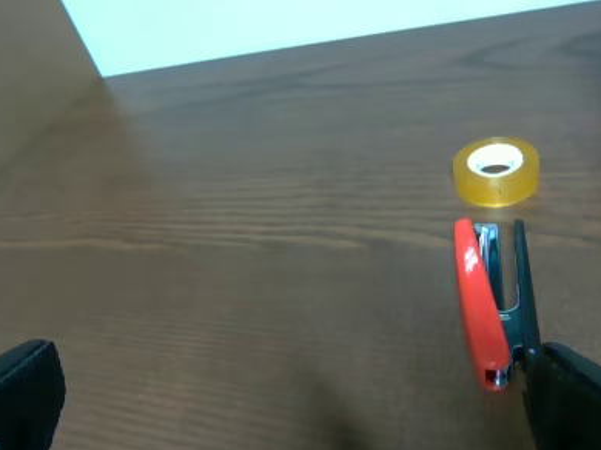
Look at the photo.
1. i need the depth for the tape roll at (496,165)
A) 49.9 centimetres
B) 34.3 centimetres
B)
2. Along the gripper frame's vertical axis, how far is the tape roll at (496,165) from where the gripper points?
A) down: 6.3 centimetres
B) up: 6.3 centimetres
A)
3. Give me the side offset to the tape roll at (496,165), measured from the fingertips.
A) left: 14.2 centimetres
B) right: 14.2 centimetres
B)
